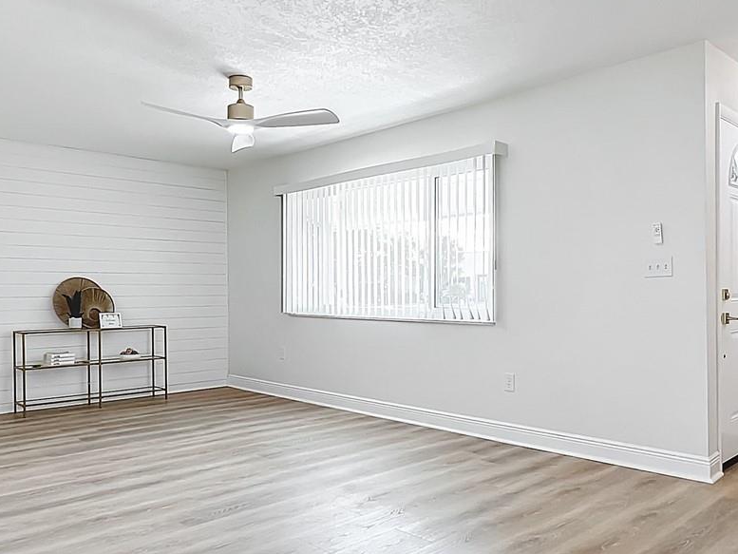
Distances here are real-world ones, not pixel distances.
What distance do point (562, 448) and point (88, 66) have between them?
13.2 feet

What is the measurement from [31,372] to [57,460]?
2385mm

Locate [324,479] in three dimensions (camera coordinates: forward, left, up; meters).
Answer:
(4.00, 0.27, -1.23)

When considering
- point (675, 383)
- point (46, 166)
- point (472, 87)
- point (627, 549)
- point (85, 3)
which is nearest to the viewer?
point (627, 549)

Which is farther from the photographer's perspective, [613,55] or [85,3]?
[613,55]

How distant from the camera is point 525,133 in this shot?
4.89 meters

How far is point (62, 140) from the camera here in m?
6.45

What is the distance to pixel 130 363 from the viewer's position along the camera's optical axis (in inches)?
283

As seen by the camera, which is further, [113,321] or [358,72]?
[113,321]

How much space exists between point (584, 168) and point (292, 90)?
6.96 ft

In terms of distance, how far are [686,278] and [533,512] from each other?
1.71m

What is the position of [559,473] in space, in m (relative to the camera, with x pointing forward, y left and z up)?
(4.06, -1.18, -1.22)

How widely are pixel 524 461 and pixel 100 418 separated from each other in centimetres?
382

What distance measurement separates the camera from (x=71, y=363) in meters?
6.55

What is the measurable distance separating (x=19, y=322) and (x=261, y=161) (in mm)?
2941

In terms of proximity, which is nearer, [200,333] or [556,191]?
[556,191]

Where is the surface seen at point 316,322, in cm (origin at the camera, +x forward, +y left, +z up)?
(671, 52, -47)

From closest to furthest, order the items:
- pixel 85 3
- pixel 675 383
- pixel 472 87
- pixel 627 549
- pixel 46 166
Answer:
pixel 627 549 → pixel 85 3 → pixel 675 383 → pixel 472 87 → pixel 46 166

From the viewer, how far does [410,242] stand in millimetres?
5682

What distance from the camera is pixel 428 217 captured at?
5.54m

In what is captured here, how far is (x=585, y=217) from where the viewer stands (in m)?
4.50

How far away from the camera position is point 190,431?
211 inches

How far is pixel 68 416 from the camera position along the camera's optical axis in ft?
20.1
